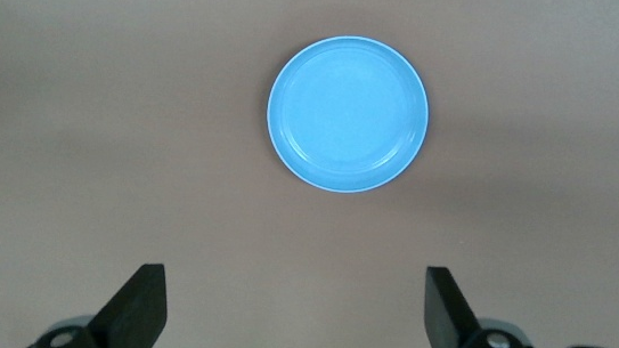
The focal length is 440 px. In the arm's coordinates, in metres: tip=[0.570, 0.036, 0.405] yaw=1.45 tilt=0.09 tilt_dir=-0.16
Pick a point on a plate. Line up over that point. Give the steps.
Plate: at (347, 105)
Going straight down, the gripper lands at: (318, 98)
Error right in the picture ≈ 0.036 m
Error up in the picture ≈ -0.009 m
Picture right, in the arm's axes = (cos(yaw), sin(yaw)) = (cos(1.45), sin(1.45)) = (0.121, 0.993)
Picture up, in the arm's axes = (-sin(yaw), cos(yaw)) = (-0.993, 0.121)
Move = error right · picture right + error up · picture up = 0.036 · (0.121, 0.993) + (-0.009) · (-0.993, 0.121) = (0.013, 0.035) m
Target = tip + move = (0.570, 0.036) + (0.013, 0.035) = (0.583, 0.071) m
Distance to move = √(0.013² + 0.035²) = 0.037 m
Lined up before moving (within 0.02 m)? 0.037 ≥ 0.02, so no
